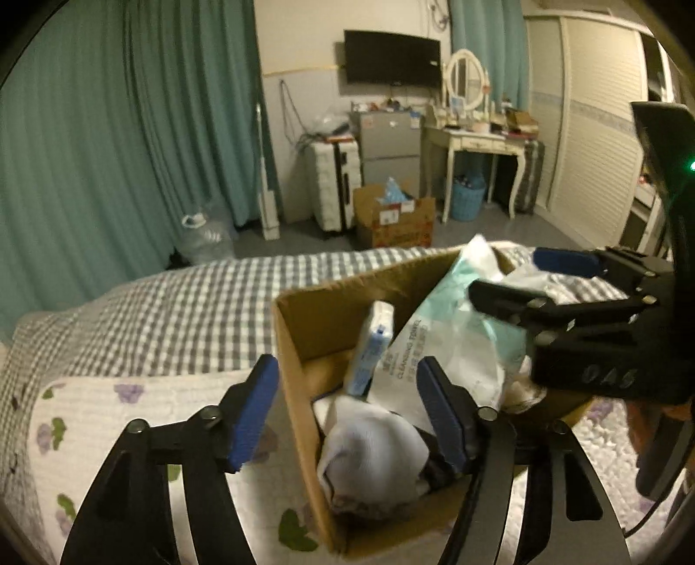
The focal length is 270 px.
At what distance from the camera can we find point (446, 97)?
4.954ft

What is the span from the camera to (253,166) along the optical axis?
1.723 meters

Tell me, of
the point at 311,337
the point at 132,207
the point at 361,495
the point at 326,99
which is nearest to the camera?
the point at 361,495

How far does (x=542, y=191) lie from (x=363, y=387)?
8.583 feet

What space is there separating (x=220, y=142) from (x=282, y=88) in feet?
1.895

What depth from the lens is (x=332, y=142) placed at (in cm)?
136.5

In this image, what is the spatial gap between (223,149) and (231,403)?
200.7 cm

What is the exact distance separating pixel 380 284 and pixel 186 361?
0.778ft

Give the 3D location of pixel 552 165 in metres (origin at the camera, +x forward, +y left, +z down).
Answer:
(1.615, -1.808, -1.103)

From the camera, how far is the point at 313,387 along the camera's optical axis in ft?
0.809

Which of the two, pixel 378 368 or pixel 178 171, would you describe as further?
pixel 178 171

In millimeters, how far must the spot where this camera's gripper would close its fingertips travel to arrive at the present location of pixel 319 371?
140

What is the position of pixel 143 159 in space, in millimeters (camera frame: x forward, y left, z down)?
(1290, 1393, -920)

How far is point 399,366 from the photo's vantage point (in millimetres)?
181

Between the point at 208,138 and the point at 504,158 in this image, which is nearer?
the point at 208,138

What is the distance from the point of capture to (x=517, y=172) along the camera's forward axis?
64.72 inches

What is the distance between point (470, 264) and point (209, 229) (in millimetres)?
1419

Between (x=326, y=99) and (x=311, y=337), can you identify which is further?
(x=326, y=99)

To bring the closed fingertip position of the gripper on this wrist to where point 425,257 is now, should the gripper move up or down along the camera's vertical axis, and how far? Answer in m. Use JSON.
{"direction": "up", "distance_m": 0.065}

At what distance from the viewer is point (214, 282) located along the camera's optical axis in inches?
14.52

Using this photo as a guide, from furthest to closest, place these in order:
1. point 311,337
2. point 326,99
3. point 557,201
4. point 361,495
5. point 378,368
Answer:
point 557,201, point 326,99, point 311,337, point 378,368, point 361,495

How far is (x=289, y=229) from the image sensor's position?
6.313ft

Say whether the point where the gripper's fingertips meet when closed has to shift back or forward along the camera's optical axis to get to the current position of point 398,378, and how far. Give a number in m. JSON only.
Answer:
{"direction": "forward", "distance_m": 0.051}

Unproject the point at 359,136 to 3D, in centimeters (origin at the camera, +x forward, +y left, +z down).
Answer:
(140.0, -8.3, -92.4)

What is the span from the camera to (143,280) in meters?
0.383

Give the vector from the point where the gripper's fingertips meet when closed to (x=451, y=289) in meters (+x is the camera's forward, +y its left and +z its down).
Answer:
(0.047, -0.075, -0.037)

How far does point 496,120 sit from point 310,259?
2.173 meters
